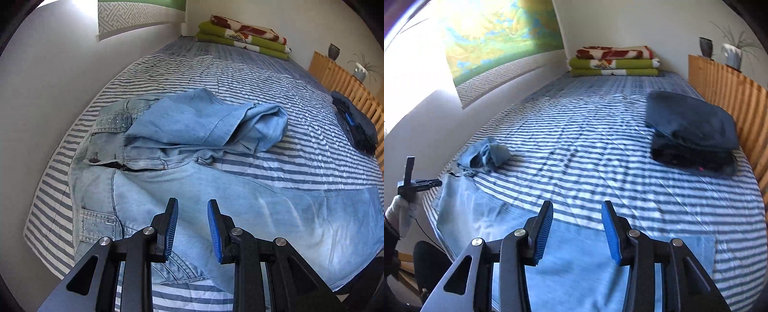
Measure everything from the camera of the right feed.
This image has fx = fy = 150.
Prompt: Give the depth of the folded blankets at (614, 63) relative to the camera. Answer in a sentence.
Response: Its depth is about 1020mm.

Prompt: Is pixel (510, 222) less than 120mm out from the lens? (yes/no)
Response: no

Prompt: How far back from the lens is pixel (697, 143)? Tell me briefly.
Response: Maybe 223mm.

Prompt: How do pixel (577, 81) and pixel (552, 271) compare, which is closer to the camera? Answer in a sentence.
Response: I'd say pixel (552, 271).

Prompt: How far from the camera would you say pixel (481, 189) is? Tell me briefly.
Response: Roughly 402mm.

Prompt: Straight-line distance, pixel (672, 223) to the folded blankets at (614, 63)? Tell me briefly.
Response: Estimated: 1301mm.

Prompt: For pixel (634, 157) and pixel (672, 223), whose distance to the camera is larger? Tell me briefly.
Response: Looks like pixel (634, 157).

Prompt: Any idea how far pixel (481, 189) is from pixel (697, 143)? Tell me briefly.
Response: Looks like 593mm.

